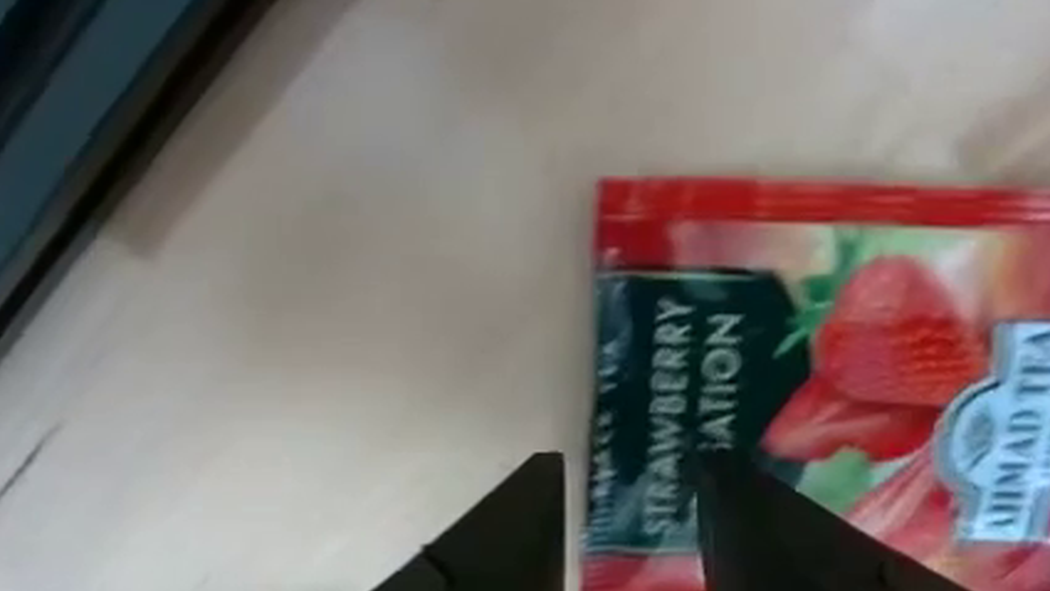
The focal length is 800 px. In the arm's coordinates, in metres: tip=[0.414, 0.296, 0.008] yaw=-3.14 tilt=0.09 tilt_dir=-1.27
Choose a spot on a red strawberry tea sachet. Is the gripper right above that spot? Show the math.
Red strawberry tea sachet: pixel (880, 396)
Where the gripper would land: (635, 480)
Gap right in the picture ≈ 0.033 m
Gap up in the picture ≈ 0.013 m
Picture right, in the arm's axes = (cos(yaw), sin(yaw)) = (cos(-3.14), sin(-3.14)) = (-1.000, -0.002)
Picture up, in the arm's axes = (-sin(yaw), cos(yaw)) = (0.002, -1.000)
Move = gap right · picture right + gap up · picture up = 0.033 · (-1.000, -0.002) + 0.013 · (0.002, -1.000) = (-0.033, -0.013) m
Target = tip + move = (0.414, 0.296) + (-0.033, -0.013) = (0.381, 0.283) m
Distance to move = √((-0.033)² + (-0.013)²) = 0.035 m
Lined up (within 0.02 m)? 0.035 ≥ 0.02, so no
